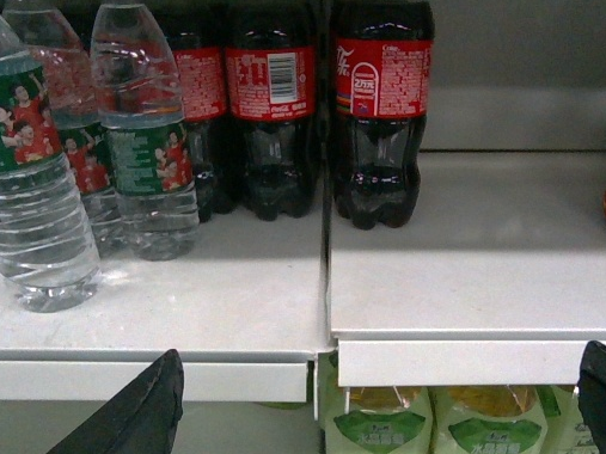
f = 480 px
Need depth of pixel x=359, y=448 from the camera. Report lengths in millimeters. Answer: 412 millimeters
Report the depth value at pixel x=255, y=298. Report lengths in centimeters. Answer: 36.8 centimeters
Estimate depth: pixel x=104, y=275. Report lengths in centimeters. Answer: 40.0 centimeters
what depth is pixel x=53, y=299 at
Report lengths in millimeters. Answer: 352 millimeters
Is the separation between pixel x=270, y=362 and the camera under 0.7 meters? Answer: Yes
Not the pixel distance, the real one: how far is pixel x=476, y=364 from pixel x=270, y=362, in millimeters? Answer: 136 millimeters
